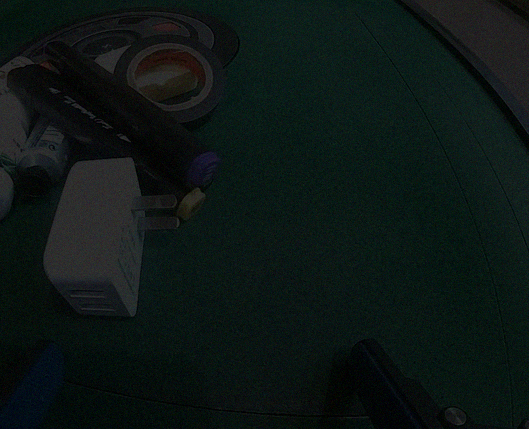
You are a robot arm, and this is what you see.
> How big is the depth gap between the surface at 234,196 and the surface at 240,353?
The camera's distance to the surface at 234,196 is greater than its distance to the surface at 240,353 by 4.4 centimeters.
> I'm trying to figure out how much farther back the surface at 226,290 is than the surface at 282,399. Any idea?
Measured from the camera, the surface at 226,290 sits behind the surface at 282,399 by 2.3 centimeters.
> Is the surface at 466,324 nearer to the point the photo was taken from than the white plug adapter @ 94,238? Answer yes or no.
no
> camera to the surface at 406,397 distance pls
The range from the camera to the surface at 406,397 is 7.7 centimeters.
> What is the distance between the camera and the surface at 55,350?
Seen from the camera, the surface at 55,350 lies at a depth of 9.0 centimeters.
